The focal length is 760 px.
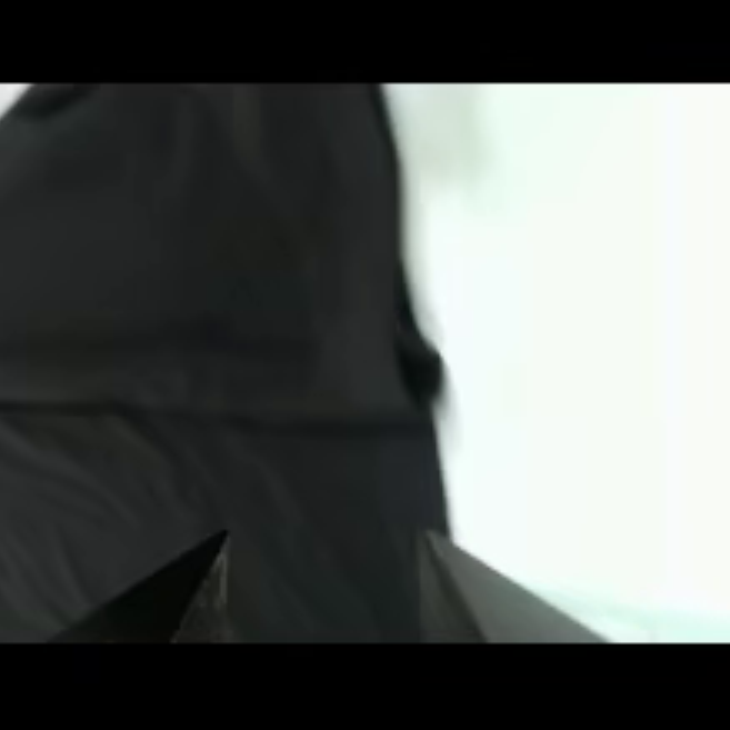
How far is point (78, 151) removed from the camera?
29.4cm

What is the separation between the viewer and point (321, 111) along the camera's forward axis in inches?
9.34

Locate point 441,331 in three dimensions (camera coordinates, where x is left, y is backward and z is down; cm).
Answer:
(-2.4, -24.7, -1.1)

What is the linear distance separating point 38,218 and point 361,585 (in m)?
0.205

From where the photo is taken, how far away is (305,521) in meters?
0.307

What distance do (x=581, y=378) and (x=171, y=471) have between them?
0.186 meters

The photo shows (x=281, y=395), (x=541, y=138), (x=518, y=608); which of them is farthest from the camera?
(x=281, y=395)

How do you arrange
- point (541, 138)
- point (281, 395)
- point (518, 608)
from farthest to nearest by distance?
point (281, 395) → point (541, 138) → point (518, 608)

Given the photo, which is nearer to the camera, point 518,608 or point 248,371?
point 518,608

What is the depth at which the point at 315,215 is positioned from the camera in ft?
0.829

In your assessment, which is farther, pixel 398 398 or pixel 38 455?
pixel 38 455

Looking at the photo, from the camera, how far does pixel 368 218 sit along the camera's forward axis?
0.244 m

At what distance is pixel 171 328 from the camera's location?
0.307m

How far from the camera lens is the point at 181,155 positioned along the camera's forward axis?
0.885ft

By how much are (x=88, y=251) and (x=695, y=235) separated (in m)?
0.228

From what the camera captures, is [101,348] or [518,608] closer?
[518,608]

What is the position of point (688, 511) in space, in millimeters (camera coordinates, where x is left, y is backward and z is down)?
(-95, -230, 43)

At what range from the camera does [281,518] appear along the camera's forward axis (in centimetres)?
31.2

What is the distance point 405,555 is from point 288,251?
0.122m

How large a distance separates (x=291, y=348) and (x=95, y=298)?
0.101 m

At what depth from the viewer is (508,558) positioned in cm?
26.9

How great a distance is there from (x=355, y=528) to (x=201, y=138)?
0.154m

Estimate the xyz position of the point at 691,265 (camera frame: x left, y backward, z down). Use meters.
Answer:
(-0.083, -0.203, -0.025)
